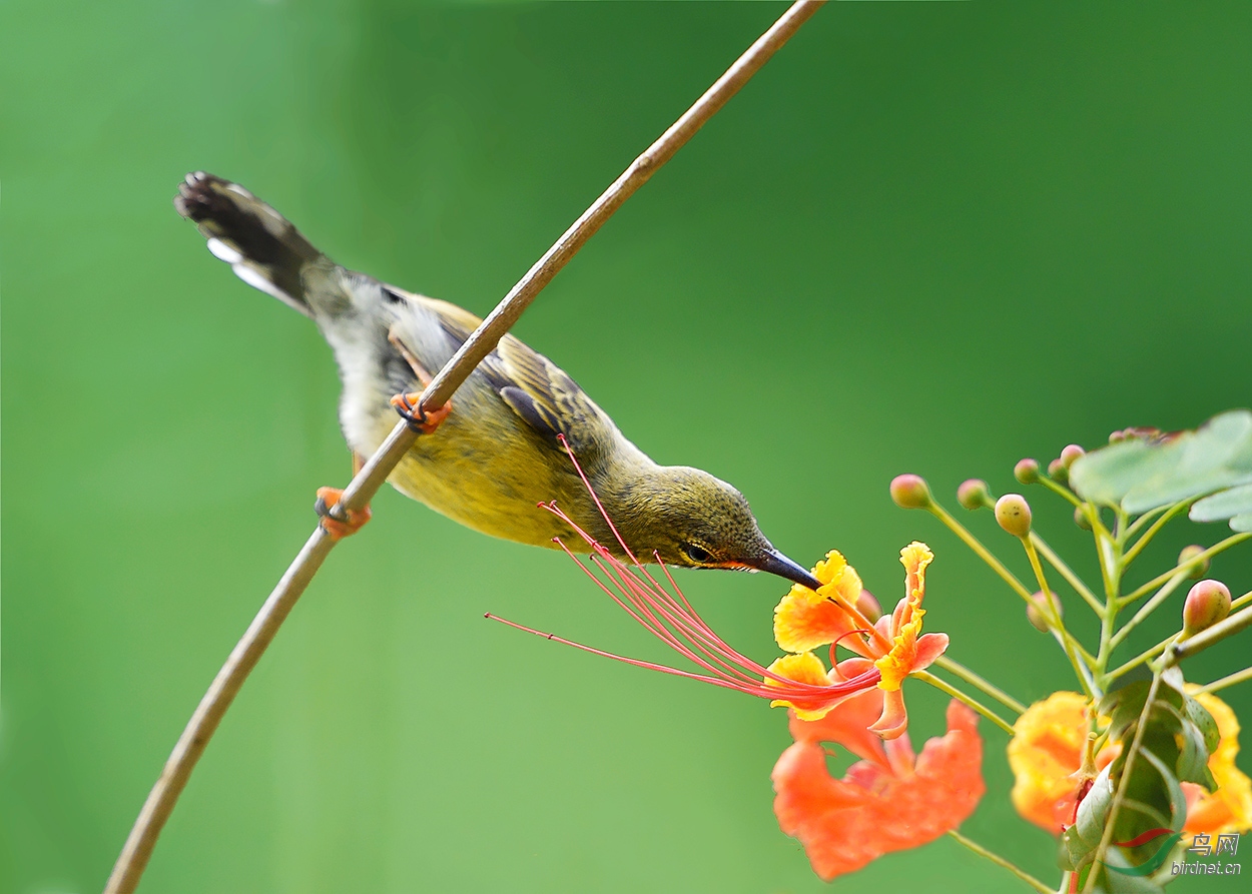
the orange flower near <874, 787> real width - 3.5 centimeters
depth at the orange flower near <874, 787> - 21.6 centimeters
